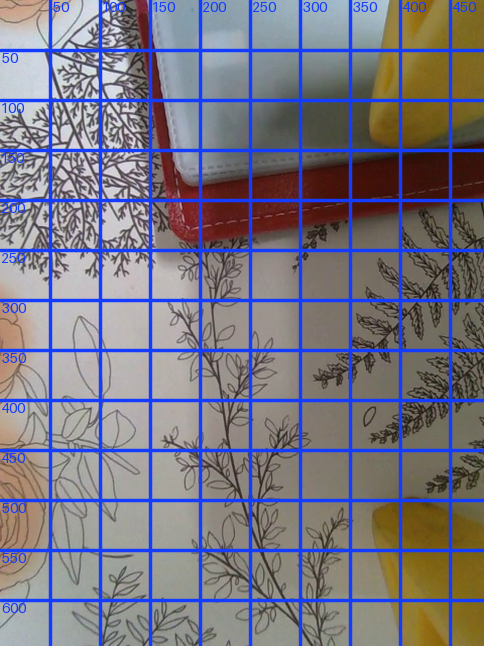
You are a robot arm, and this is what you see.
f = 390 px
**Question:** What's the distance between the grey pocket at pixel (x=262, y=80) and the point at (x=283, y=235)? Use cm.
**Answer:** 3.6 cm

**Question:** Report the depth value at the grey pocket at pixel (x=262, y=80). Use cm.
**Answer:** 9.1 cm

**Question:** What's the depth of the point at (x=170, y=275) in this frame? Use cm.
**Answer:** 9.9 cm

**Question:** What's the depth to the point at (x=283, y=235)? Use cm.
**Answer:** 9.9 cm

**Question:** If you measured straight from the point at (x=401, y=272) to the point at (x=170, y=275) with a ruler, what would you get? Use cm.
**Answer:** 5.8 cm

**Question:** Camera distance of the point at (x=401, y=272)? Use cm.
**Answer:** 9.8 cm

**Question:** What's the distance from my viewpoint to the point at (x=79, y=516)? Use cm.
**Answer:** 9.6 cm

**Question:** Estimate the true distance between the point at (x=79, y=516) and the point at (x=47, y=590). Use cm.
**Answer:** 1.9 cm

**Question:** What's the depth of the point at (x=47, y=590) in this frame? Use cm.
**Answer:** 9.4 cm

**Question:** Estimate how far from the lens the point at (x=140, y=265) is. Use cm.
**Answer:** 9.9 cm

